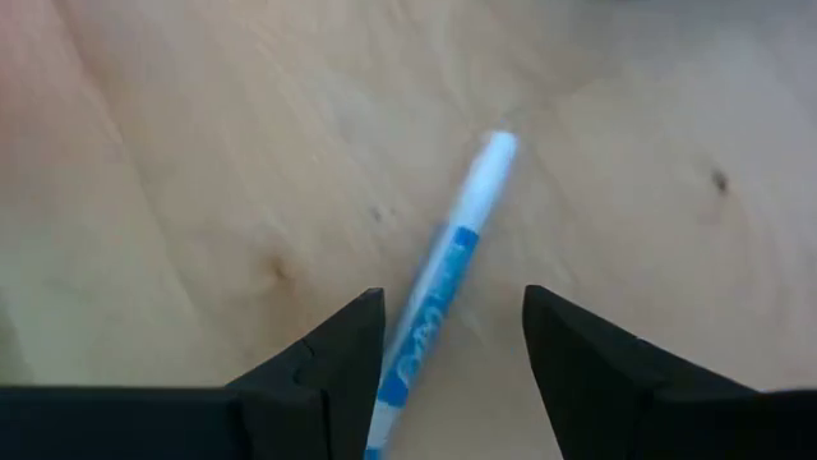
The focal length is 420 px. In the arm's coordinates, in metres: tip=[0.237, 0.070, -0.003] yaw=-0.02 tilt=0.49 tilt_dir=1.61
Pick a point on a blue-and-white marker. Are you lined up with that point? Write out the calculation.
Blue-and-white marker: pixel (439, 276)
Where the gripper would land: (449, 302)
Gap right in the picture ≈ -0.003 m
Gap up in the picture ≈ 0.007 m
Picture right, in the arm's axes = (cos(yaw), sin(yaw)) = (cos(-0.02), sin(-0.02)) = (1.000, -0.020)
Picture up, in the arm's axes = (-sin(yaw), cos(yaw)) = (0.020, 1.000)
Move = gap right * picture right + gap up * picture up = -0.003 * (1.000, -0.020) + 0.007 * (0.020, 1.000) = (-0.003, 0.007) m
New position = tip + move = (0.237, 0.070) + (-0.003, 0.007) = (0.234, 0.077) m
Length of the move = sqrt((-0.003)^2 + 0.007^2) = 0.008 m
Lined up (within 0.02 m)? 0.008 < 0.02, so yes
